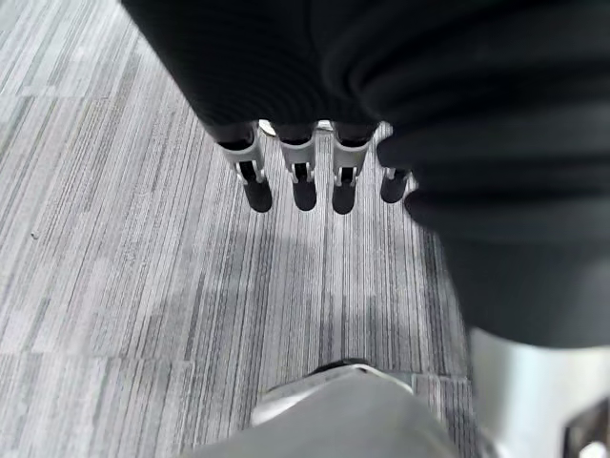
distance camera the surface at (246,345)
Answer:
472 mm
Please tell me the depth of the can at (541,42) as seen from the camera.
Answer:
This photo doesn't show any can.
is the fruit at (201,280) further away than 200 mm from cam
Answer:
I can't find the fruit in this picture.
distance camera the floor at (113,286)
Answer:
505 mm
